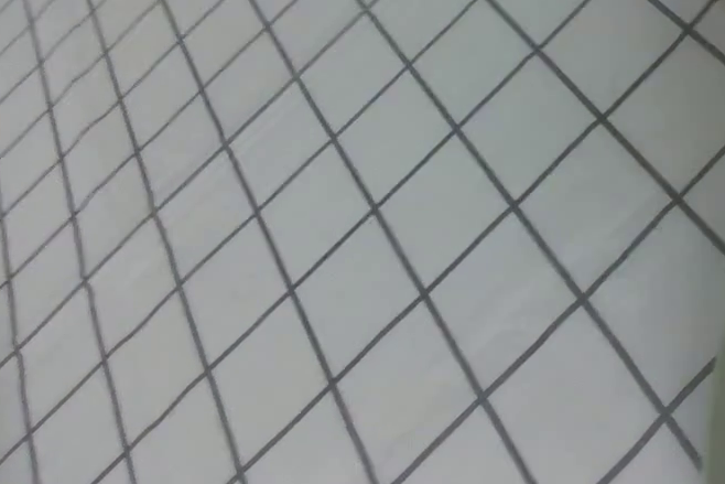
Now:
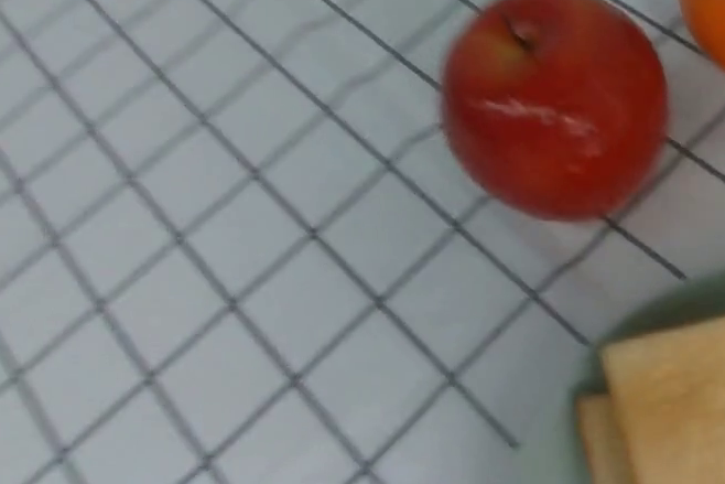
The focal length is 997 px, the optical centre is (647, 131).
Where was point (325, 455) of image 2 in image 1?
[543, 288]
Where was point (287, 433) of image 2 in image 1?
[502, 264]
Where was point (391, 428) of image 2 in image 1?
[614, 257]
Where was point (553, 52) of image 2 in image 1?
out of view
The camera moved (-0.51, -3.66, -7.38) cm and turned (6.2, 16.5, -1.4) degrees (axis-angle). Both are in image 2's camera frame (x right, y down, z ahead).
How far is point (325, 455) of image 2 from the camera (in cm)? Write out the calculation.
Same point in image 1: (543, 288)
Lens distortion: small
Corrected for the turn = (543, 288) rotated by (-6.2, -16.5, 1.4) degrees = (222, 412)
Shift in x = 222 - 325 = -103 px
Pixels from centre = 222 - 647 = -425 px
Depth = (focal length × move right - pixels from centre × move ahead) / shift = (997 × (-0.51) - (-425) × (-7.38)) / (-103) = (-508.47 - 3136.5) / (-103) = -3644.97 / (-103) = 35.4 cm
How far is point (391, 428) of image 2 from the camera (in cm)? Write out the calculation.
Same point in image 1: (614, 257)
Lens distortion: small
Corrected for the turn = (614, 257) rotated by (-6.2, -16.5, 1.4) degrees = (306, 375)
Shift in x = 306 - 391 = -85 px
Pixels from centre = 306 - 647 = -341 px
Depth = (focal length × move right - pixels from centre × move ahead) / shift = (997 × (-0.51) - (-341) × (-7.38)) / (-85) = (-508.47 - 2516.58) / (-85) = -3025.05 / (-85) = 35.6 cm
